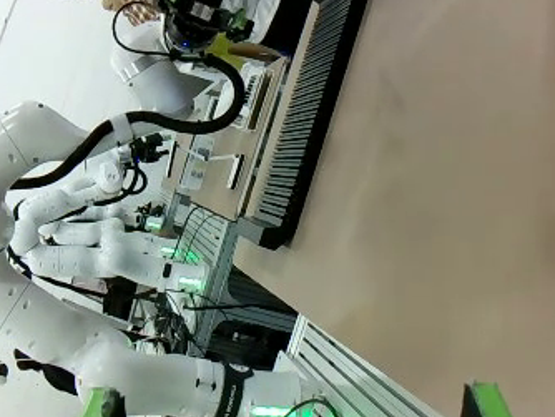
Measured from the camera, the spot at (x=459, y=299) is 472 millimetres away.
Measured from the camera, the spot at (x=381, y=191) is 670 millimetres away.
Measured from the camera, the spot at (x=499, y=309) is 420 millimetres away.
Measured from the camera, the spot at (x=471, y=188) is 503 millimetres away.
